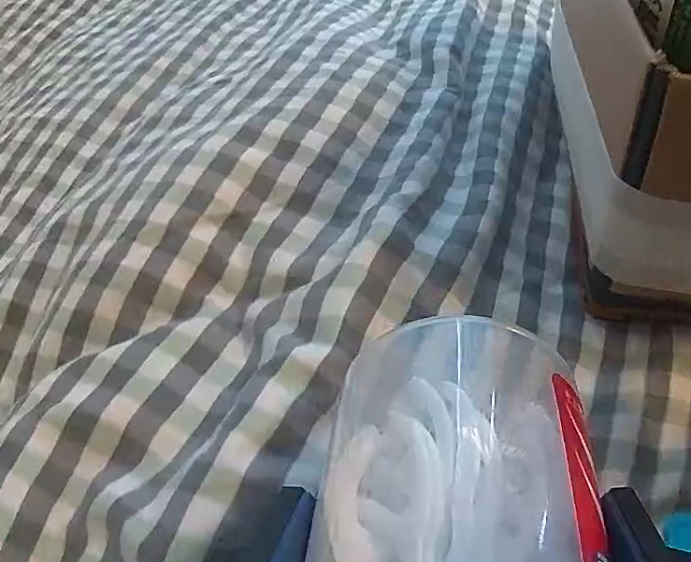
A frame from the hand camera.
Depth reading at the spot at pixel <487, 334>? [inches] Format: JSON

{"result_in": 4.7}

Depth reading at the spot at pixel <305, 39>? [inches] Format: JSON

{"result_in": 12.7}

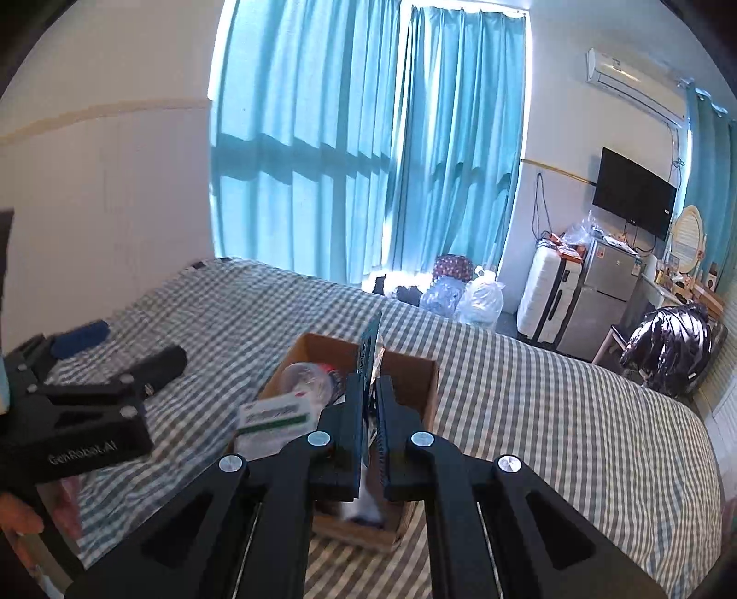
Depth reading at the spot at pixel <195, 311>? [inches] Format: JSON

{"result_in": 21.9}

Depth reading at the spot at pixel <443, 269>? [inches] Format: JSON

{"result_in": 83.7}

